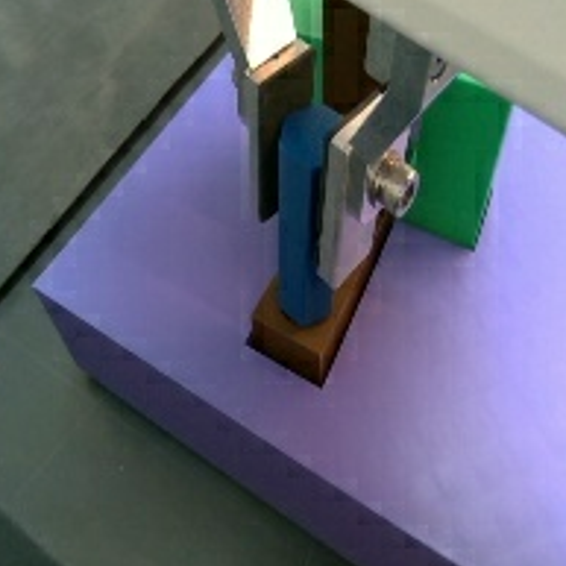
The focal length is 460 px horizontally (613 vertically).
The vector from the lavender slab at <470, 441> to the green block at <464, 159> has a length of 0.08 m.
The distance between the lens and the lavender slab at <470, 441> is 0.15 m.
Measured from the camera, the green block at <464, 159> is 0.18 m away.
Of point <441, 444> and point <227, 312>, the one in front from the camera's view is point <441, 444>.
The z-distance from the camera to point <206, 532> is 0.20 m.
